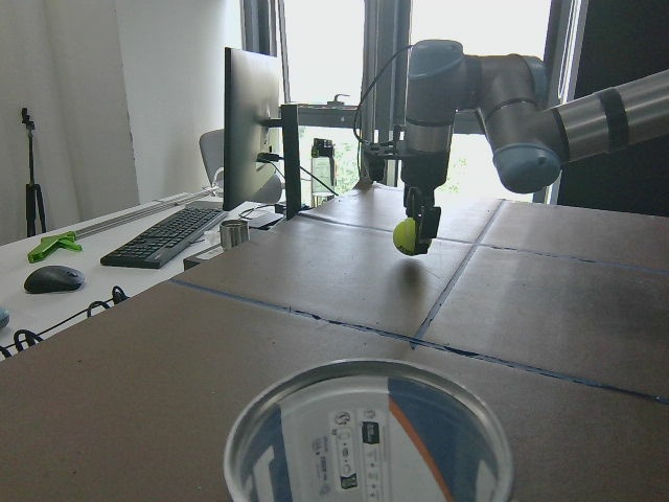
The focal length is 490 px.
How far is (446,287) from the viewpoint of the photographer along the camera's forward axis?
74.3 cm

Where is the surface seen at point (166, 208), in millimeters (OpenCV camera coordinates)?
(-532, -143, 1539)

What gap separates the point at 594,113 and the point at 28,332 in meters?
0.759

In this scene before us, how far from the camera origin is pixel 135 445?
1.383 ft

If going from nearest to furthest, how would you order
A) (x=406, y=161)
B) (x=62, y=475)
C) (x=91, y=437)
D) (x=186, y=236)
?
(x=62, y=475) < (x=91, y=437) < (x=406, y=161) < (x=186, y=236)

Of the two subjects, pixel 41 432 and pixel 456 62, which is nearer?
pixel 41 432

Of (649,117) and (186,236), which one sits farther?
(186,236)

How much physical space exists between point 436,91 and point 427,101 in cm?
1.8

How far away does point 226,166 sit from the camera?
0.982 meters

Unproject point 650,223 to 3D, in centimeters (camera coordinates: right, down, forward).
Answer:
(70.1, -6.8, 107.6)

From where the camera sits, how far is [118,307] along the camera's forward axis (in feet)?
2.184

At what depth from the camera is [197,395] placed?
487mm

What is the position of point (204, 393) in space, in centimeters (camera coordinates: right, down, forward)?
(-13.2, 14.1, 49.0)

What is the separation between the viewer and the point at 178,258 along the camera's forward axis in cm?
112.2

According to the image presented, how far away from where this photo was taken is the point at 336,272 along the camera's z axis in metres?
0.794

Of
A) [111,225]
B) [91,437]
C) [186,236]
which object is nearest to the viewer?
[91,437]

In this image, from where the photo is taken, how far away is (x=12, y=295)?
3.048ft

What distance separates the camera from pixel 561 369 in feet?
1.756

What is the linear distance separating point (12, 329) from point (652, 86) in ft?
3.295

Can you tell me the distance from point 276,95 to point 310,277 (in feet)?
2.317

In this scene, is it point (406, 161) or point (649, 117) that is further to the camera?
point (406, 161)

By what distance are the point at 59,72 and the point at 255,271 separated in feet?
6.642

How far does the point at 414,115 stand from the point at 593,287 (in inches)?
15.04
